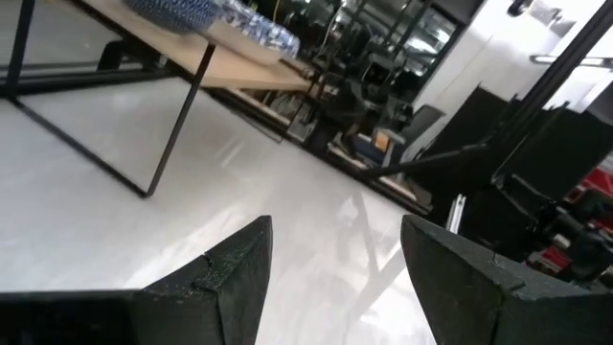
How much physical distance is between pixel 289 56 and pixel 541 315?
53.3 cm

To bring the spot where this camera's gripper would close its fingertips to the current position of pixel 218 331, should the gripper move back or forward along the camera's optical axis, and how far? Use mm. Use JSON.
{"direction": "back", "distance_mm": 49}

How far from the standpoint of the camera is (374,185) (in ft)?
2.628

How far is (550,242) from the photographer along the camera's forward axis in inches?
29.26

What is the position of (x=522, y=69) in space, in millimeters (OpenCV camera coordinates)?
(3143, -1571, 4526)

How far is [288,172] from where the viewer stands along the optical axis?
0.600 m

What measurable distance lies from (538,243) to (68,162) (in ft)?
3.208

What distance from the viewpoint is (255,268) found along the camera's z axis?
83 millimetres

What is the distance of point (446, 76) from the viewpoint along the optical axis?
505.8 centimetres

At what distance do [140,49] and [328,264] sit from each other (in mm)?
324

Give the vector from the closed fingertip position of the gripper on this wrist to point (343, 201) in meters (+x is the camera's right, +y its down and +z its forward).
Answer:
(0.059, 0.033, 0.522)

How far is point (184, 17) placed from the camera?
328 mm

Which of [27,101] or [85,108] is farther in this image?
[85,108]

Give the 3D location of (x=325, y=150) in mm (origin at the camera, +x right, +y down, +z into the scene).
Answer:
(40, -63, 784)

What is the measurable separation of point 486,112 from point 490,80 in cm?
65.4

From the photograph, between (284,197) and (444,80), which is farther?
(444,80)

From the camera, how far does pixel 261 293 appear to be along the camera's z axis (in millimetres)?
90

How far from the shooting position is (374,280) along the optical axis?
442mm

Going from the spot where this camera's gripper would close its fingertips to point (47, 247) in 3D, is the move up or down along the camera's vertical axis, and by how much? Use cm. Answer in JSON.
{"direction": "down", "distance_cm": 3.6}

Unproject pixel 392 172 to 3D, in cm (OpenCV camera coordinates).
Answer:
(20.9, -0.8, 78.2)

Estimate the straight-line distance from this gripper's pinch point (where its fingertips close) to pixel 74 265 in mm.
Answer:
232

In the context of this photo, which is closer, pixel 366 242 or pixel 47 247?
pixel 47 247

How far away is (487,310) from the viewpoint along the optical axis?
0.063m

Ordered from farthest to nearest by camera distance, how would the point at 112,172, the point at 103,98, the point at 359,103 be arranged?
the point at 359,103
the point at 103,98
the point at 112,172

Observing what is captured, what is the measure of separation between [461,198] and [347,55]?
0.457 metres

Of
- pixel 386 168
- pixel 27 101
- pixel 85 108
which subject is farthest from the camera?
pixel 386 168

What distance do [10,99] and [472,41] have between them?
5.762 meters
